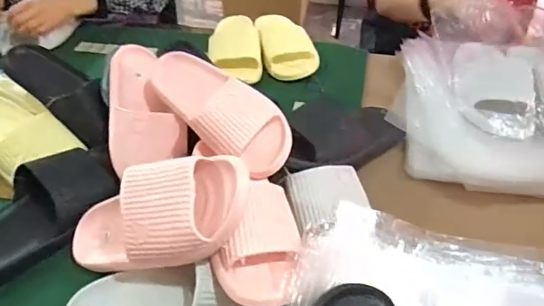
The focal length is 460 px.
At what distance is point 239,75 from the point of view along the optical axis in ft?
2.784

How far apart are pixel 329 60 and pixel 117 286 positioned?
23.00 inches

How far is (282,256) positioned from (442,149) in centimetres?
32.2

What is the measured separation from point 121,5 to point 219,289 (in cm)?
77.2

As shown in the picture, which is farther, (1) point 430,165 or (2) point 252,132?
(1) point 430,165

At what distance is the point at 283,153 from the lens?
594 millimetres

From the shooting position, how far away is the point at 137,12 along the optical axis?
3.507 feet

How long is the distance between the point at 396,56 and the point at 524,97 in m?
0.257

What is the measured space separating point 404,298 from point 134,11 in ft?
2.855

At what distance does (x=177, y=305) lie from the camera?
1.682 ft

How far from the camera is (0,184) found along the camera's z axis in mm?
676

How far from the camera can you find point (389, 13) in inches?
41.14

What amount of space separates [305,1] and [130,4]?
1349 millimetres

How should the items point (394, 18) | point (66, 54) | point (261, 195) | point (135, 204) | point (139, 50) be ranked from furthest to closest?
point (394, 18) > point (66, 54) > point (139, 50) > point (261, 195) > point (135, 204)

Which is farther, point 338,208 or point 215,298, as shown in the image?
point 338,208

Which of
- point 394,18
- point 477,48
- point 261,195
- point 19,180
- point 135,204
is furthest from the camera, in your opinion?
point 394,18

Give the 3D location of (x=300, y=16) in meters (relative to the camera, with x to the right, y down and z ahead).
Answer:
(0.139, -0.659, 2.220)

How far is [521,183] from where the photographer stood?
645mm

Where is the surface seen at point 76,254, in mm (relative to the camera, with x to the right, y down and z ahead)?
(-234, 121, 562)

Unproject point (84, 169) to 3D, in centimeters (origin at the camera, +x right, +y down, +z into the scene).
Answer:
(-26.0, 2.3, 64.8)

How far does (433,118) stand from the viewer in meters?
0.707

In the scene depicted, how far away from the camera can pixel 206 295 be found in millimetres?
485

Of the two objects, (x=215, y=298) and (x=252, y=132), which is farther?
(x=252, y=132)
